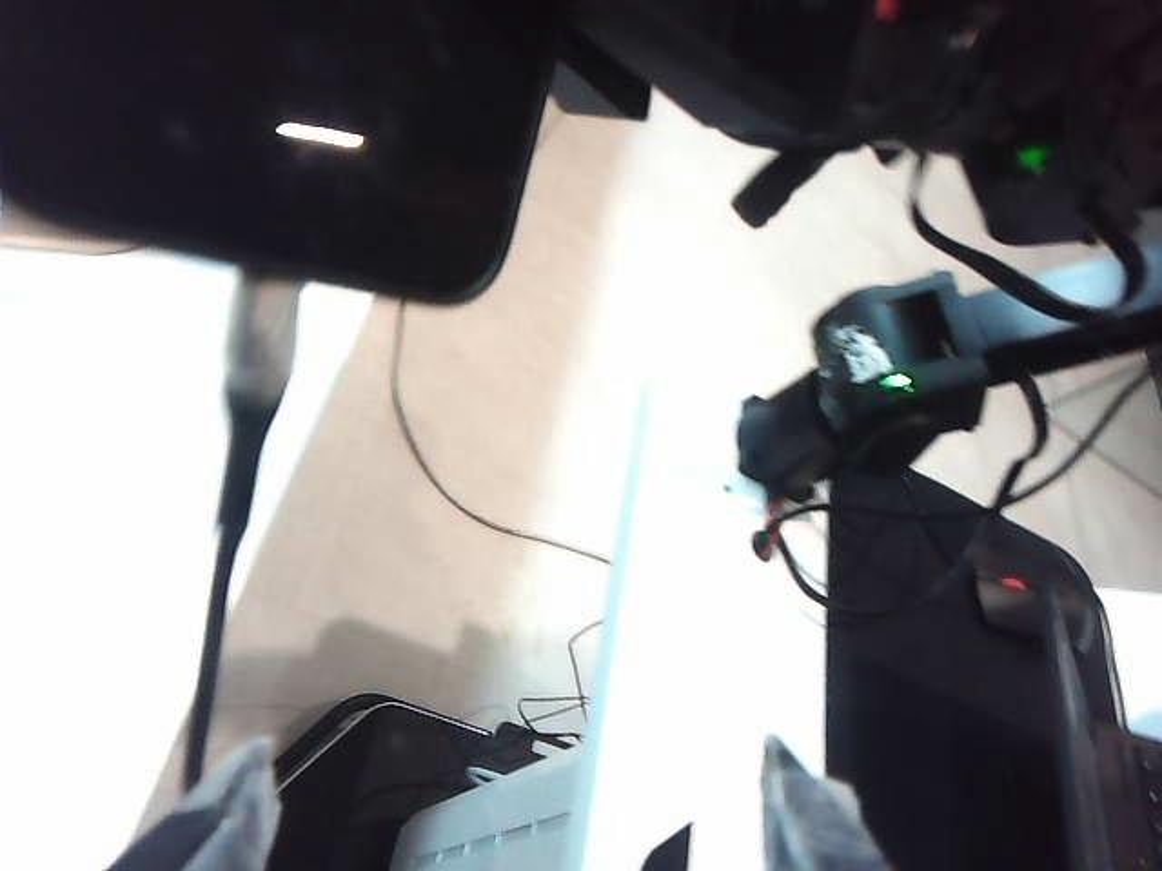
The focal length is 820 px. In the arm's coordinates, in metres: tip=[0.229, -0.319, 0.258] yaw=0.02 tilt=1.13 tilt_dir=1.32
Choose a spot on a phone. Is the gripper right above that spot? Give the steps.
Phone: at (275, 137)
Spot straight below the gripper: below the image
Error right in the image ≈ -0.044 m
Error up in the image ≈ 0.077 m
Image right, in the arm's axes = (cos(yaw), sin(yaw)) = (cos(0.02), sin(0.02)) = (1.000, 0.020)
Image up, in the arm's axes = (-sin(yaw), cos(yaw)) = (-0.020, 1.000)
Move = error right × image right + error up × image up = -0.044 × (1.000, 0.020) + 0.077 × (-0.020, 1.000) = (-0.046, 0.076) m
Target = tip + move = (0.229, -0.319) + (-0.046, 0.076) = (0.183, -0.243) m
Length of the move = √((-0.046)² + 0.076²) = 0.089 m
Lined up (within 0.02 m)? 0.089 ≥ 0.02, so no
